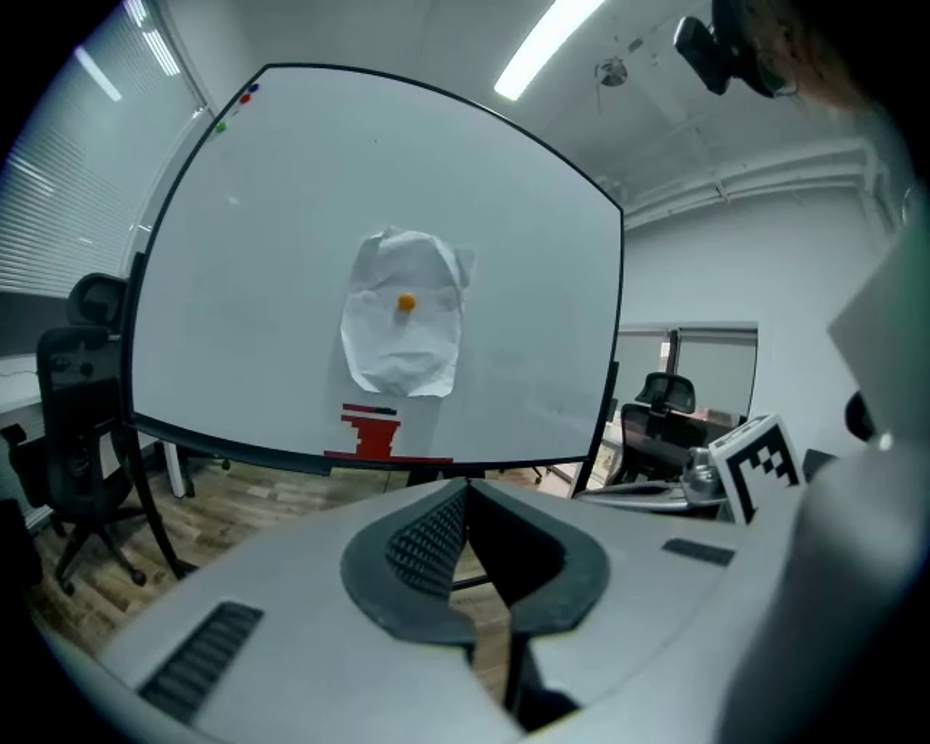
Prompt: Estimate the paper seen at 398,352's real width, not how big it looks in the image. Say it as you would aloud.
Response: twenty-one centimetres

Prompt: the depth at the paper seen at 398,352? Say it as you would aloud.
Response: thirty-seven centimetres

